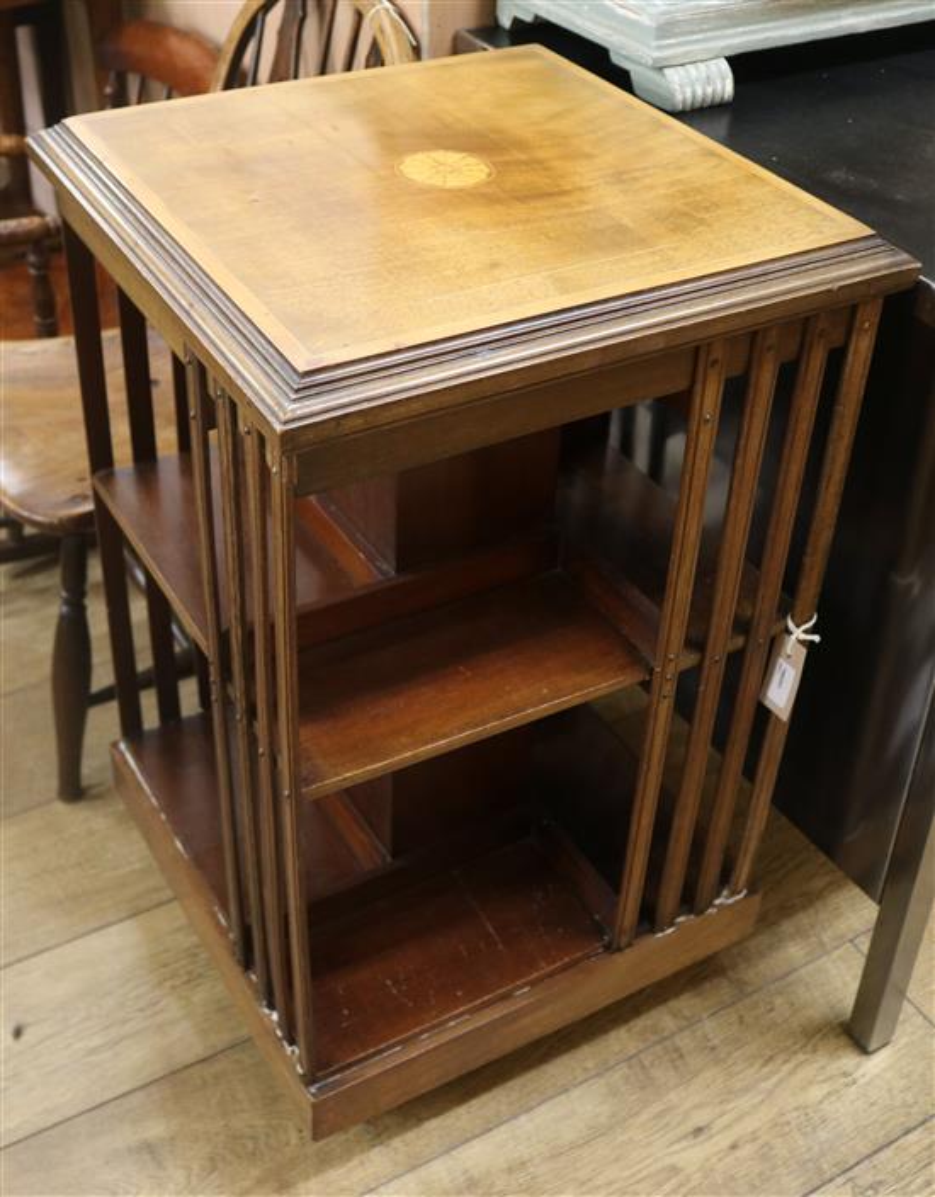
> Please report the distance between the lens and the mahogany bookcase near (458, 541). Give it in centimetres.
203
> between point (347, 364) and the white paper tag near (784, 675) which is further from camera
white paper tag near (784, 675)
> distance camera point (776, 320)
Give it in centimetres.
174
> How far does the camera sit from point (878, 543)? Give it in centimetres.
198
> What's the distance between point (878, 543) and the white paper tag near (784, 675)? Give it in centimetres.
14
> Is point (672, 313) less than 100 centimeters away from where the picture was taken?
Nope
